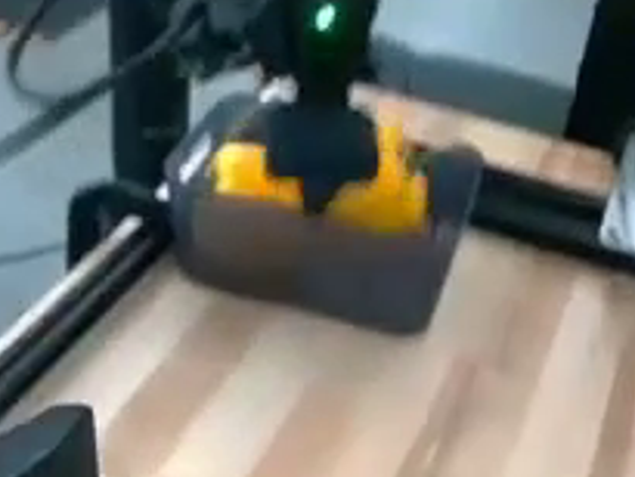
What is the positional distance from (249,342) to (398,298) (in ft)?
0.33

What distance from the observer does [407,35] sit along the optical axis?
124.21 inches

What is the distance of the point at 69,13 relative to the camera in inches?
121.09

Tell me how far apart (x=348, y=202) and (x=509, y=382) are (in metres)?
0.15

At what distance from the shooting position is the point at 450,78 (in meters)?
2.92

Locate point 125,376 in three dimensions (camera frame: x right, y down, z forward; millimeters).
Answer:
(-114, 83, 605)

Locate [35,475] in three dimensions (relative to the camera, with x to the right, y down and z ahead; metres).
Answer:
(-0.025, 0.021, 0.090)

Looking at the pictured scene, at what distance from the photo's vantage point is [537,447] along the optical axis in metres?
0.59

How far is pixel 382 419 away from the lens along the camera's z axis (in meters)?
0.59

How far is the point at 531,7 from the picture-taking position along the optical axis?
3.48 metres

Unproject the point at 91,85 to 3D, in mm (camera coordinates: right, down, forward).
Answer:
(-599, -406, 2717)

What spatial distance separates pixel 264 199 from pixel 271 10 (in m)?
0.13

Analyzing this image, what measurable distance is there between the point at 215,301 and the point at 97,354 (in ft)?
0.30

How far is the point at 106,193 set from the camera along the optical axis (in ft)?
2.31

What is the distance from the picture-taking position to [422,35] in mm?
3173

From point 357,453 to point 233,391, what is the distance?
8.6cm

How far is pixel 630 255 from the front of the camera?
742mm
